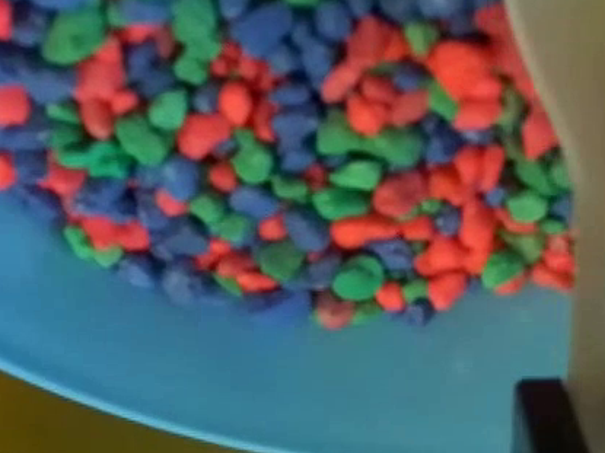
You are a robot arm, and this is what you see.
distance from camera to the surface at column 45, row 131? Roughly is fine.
17 centimeters.
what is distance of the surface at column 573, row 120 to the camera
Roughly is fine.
15 centimeters.
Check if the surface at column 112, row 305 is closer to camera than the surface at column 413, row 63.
No.
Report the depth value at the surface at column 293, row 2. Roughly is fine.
16 centimeters.
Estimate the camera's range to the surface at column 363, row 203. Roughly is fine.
18 centimeters.
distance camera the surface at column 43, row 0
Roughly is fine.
14 centimeters.
